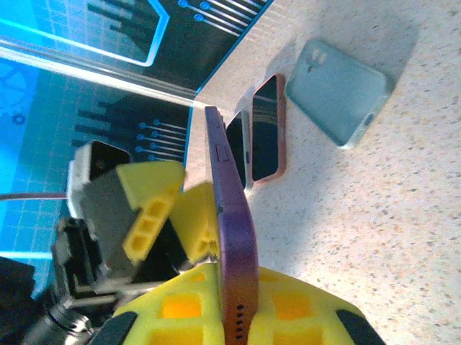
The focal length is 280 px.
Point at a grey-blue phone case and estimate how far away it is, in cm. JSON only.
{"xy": [339, 89], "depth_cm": 28.9}
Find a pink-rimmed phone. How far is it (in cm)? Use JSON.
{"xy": [264, 129], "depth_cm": 40.4}
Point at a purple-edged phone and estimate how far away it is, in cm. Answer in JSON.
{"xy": [234, 215], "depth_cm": 6.6}
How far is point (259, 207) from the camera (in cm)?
40.1
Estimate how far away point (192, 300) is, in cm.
7.1
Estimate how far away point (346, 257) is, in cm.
25.2
